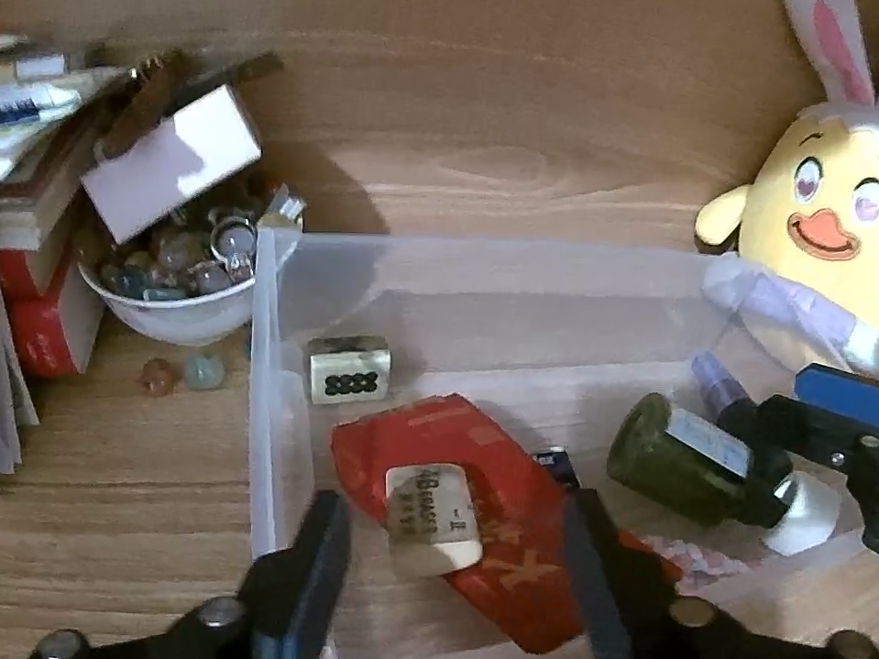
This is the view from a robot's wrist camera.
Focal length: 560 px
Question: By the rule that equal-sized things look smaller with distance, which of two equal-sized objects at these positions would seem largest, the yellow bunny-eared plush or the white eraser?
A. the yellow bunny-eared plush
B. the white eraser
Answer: B

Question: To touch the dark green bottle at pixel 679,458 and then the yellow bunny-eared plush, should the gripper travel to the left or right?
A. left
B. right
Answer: B

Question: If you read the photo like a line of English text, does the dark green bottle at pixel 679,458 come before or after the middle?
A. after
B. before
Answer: A

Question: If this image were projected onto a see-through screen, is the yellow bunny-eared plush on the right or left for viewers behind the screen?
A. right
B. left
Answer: B

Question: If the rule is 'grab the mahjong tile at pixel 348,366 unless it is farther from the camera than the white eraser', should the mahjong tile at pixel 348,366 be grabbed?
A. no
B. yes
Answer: A

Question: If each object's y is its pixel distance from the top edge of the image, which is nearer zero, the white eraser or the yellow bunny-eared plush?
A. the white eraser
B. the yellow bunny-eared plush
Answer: B

